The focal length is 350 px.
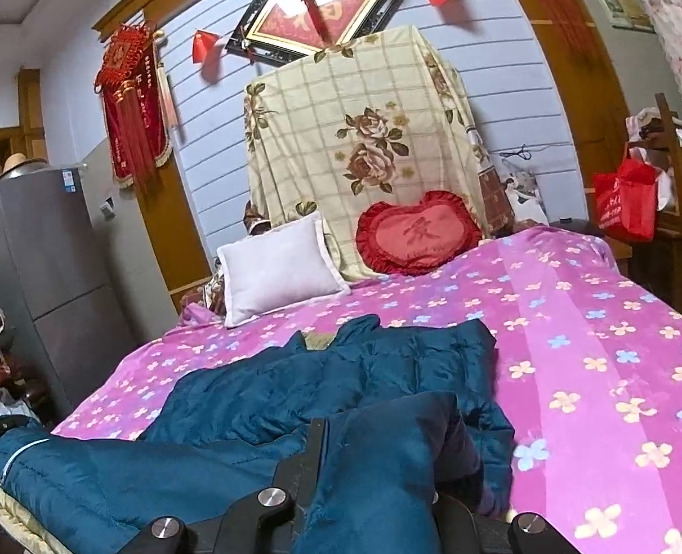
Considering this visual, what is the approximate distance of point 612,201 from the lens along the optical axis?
97.3cm

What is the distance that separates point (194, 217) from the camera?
1599mm

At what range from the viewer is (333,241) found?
4.267 ft

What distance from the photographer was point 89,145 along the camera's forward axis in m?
1.695

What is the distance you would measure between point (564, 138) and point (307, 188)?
1055 mm

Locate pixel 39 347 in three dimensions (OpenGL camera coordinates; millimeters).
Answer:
(-1293, -225, -1059)

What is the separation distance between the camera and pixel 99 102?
160.3 centimetres

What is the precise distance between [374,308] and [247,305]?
47.0cm

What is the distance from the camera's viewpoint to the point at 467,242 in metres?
1.169

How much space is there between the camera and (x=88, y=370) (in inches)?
50.61

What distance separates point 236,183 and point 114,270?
40.69 inches

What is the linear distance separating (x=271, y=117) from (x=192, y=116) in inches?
20.29

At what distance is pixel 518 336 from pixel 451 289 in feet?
1.072

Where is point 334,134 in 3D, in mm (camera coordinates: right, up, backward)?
(-25, 552, -1262)

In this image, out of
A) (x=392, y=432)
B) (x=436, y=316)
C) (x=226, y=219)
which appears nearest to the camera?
(x=392, y=432)

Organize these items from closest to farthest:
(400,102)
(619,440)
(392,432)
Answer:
(392,432) → (619,440) → (400,102)

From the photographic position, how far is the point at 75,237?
4.477 feet

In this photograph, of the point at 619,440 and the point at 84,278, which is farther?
the point at 84,278

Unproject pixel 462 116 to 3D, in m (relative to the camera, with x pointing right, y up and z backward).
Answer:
(0.412, 0.578, -1.079)

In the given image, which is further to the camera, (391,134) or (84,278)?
(84,278)

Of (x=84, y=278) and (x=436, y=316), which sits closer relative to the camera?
(x=436, y=316)

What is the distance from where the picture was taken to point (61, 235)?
126.8 cm

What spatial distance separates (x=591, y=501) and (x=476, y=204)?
109.5 cm
